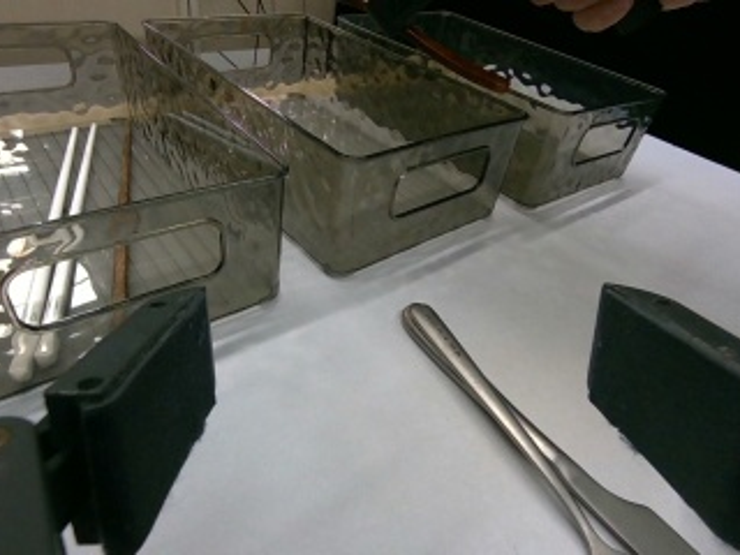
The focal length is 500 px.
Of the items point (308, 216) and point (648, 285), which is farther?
point (648, 285)

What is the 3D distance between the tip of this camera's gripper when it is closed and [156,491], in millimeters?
61

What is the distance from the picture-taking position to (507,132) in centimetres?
31.7

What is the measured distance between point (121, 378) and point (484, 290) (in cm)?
25.8

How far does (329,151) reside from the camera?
0.811 feet

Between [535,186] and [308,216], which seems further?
[535,186]

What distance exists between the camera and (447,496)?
0.20 m

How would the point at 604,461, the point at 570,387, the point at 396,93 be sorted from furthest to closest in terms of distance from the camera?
1. the point at 396,93
2. the point at 570,387
3. the point at 604,461

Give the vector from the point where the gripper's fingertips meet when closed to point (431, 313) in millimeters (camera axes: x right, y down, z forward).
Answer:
(24, 11, 153)

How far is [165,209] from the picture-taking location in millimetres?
196

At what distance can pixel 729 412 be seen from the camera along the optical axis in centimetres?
6.9

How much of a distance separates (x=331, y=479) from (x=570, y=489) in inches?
3.80

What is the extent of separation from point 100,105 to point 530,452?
15.54 inches

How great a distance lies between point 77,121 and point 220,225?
0.841 feet

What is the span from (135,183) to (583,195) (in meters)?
0.35

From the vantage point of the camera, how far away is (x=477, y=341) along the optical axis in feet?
0.88

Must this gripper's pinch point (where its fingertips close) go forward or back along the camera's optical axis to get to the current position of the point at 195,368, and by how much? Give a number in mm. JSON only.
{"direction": "back", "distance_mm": 25}

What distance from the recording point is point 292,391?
226mm

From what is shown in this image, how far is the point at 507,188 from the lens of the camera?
0.39m

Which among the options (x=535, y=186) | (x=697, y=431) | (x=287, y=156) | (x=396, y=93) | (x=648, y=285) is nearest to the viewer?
(x=697, y=431)

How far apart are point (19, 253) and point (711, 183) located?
21.49 inches

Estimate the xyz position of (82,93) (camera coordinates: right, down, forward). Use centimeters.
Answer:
(-22.2, -14.2, 38.2)

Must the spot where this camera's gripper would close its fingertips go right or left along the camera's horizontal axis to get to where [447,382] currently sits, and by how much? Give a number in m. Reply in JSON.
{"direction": "right", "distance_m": 0.029}

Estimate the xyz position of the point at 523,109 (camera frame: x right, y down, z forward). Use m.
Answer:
(0.100, -0.109, 0.327)

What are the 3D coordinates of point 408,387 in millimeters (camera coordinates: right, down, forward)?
(18, 52, 236)

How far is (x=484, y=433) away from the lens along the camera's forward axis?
0.22m
